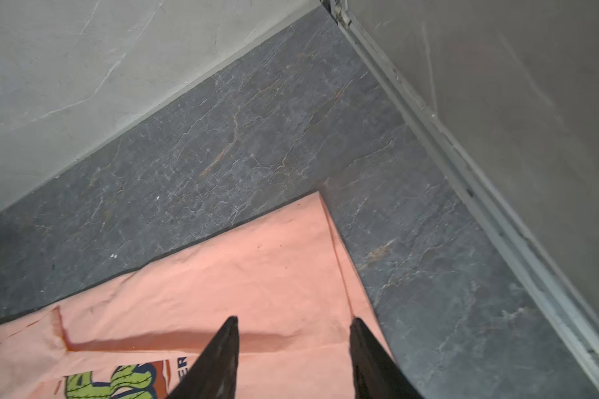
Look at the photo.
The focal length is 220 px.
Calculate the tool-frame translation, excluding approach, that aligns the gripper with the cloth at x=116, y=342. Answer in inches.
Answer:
Move 9.6 inches left and 8.6 inches down.
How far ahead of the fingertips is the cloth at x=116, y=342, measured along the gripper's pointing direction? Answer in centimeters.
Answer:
Around 13.5 centimeters forward.
